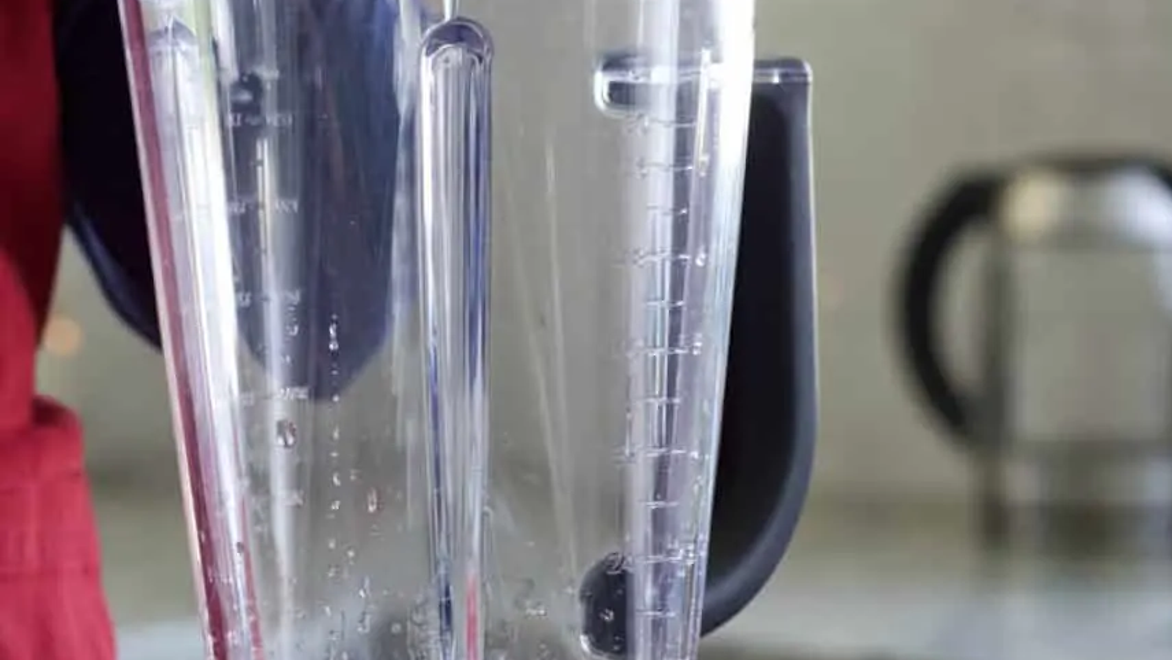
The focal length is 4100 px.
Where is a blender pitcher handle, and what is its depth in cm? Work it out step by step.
Pixel: (766, 349)
Edge pixels: (734, 615), (792, 59)
Apparent size = sqrt((792 - 734)^2 + (615 - 59)^2) = 559 px
Physical size: about 13.5 cm
Distance = focal length * physical size / apparent size = 4100 * 13.5 / 559 = 99.0 cm
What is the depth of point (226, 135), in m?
0.922
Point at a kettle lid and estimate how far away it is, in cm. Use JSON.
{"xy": [1100, 199], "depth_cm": 214.3}
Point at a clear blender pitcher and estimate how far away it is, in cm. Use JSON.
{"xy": [472, 382], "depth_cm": 91.9}
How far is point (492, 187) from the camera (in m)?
0.917
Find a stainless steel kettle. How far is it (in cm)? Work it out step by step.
Pixel: (1079, 328)
Edge pixels: (1054, 513), (1098, 157)
Apparent size = sqrt((1098 - 1054)^2 + (513 - 157)^2) = 359 px
Physical size: about 19.2 cm
Distance = focal length * physical size / apparent size = 4100 * 19.2 / 359 = 219.3 cm
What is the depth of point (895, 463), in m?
2.374
